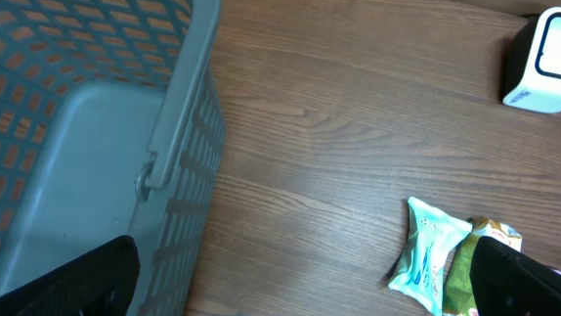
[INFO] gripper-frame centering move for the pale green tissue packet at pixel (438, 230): right: 7.0 inches, then down: 8.2 inches
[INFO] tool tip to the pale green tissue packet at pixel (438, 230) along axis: 9.6 inches
